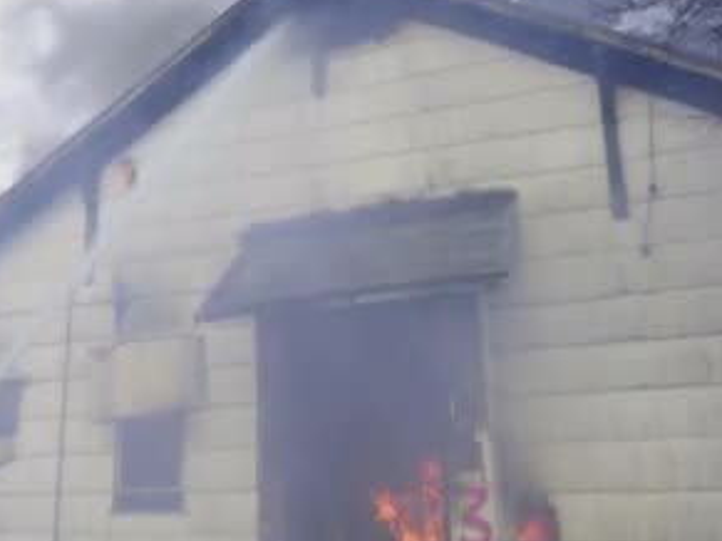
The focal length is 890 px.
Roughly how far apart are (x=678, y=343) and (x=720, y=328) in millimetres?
340

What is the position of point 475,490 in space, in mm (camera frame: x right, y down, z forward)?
(932, 1860, 7839)

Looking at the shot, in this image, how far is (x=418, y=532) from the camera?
942cm

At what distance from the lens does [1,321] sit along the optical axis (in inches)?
403

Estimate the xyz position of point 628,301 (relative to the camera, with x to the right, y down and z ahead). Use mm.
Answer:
(2274, 269, 8267)

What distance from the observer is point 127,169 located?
34.3 feet

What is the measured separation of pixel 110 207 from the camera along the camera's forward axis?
1033 cm

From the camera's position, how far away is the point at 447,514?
789 centimetres

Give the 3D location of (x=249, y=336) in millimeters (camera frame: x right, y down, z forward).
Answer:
(-1164, 680, 9177)

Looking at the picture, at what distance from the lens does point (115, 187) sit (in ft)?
34.3

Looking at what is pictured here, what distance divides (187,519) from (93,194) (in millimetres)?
4081

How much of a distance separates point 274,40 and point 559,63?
323cm

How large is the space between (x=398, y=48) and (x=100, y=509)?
586cm

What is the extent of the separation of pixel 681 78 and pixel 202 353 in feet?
17.2

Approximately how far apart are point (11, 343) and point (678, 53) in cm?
754

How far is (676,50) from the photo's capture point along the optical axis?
27.2 feet

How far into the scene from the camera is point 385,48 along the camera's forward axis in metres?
9.83

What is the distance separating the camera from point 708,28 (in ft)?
23.6
